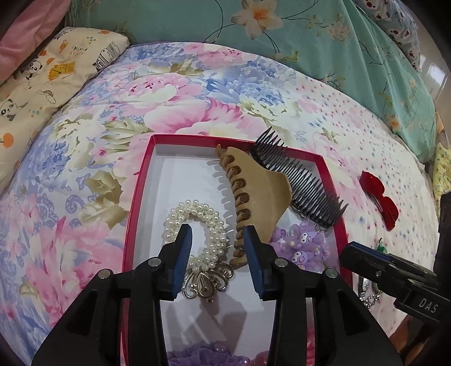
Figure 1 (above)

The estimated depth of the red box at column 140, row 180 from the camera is 145 mm.
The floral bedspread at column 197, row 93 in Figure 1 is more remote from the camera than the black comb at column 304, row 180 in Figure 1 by 68 mm.
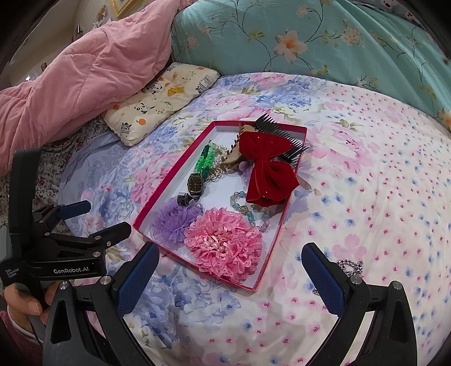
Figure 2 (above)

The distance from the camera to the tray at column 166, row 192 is 301 mm.
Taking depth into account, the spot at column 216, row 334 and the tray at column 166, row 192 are 244 mm apart.
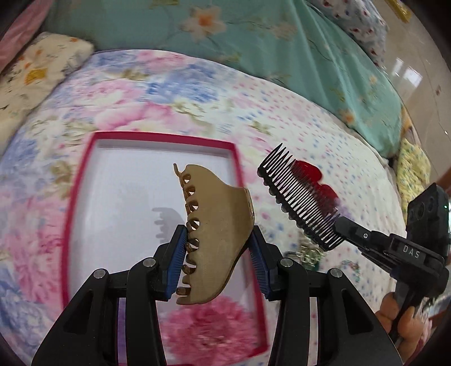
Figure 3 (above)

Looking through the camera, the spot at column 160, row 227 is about 189 mm away.
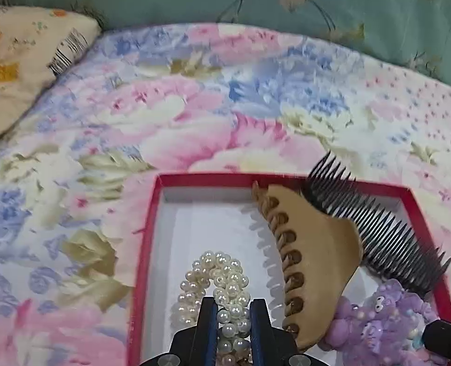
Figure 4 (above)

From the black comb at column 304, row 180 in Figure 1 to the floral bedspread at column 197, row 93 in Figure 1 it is 207 mm.
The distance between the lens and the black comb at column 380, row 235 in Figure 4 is 192 mm.
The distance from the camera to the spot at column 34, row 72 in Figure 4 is 313 mm.
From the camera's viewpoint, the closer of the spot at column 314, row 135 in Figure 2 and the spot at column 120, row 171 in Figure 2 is the spot at column 314, row 135 in Figure 2.
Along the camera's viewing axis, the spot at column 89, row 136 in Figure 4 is 274 mm out.
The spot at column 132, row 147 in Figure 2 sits 460 mm from the camera.
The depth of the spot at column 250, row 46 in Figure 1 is 292 mm.
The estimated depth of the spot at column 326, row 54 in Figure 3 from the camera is 313 mm.
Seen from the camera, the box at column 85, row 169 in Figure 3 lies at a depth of 175 mm.
